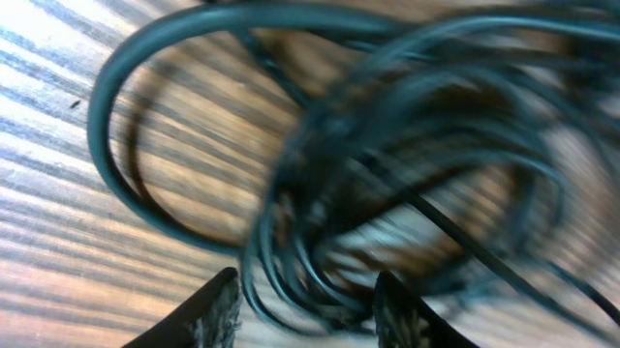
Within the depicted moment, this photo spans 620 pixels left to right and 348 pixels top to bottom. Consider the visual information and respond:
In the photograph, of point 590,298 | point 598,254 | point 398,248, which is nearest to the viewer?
point 398,248

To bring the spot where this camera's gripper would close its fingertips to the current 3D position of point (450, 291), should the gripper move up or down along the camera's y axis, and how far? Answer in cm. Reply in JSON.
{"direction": "down", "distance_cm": 2.0}

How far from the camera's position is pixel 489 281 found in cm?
14.7

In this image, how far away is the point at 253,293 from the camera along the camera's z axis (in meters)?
0.120

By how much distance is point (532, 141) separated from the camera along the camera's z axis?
108 mm

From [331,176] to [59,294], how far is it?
98 mm

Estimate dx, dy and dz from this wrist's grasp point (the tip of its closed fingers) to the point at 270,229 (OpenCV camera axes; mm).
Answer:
(-12, -16, 9)

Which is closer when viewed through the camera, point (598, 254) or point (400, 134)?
point (400, 134)

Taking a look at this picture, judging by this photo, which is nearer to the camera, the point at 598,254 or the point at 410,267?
the point at 410,267

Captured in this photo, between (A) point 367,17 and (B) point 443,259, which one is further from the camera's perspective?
(B) point 443,259

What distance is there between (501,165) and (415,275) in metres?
0.056

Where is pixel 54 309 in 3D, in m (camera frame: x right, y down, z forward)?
(-0.087, 0.046, 0.106)

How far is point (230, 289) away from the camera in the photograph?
8.4 centimetres

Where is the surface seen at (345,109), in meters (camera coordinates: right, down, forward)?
(0.010, -0.018, 0.088)

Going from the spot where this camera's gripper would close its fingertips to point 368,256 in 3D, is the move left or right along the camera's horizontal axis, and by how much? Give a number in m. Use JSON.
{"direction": "right", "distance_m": 0.023}

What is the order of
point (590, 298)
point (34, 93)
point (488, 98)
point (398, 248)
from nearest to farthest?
1. point (34, 93)
2. point (488, 98)
3. point (398, 248)
4. point (590, 298)

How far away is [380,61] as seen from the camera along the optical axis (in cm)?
8.3

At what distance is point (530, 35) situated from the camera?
0.286 ft

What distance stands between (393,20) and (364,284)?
100mm

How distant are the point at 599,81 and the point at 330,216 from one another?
0.097 m

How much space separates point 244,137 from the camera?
0.088 meters

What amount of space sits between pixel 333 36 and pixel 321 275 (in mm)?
85

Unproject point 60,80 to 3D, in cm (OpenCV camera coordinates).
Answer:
(-5.7, -2.2, 7.1)

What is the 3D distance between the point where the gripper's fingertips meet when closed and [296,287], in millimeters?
29

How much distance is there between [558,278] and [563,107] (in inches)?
4.16

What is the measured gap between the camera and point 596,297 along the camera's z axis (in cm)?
18.1

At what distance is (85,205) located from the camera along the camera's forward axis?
0.089m
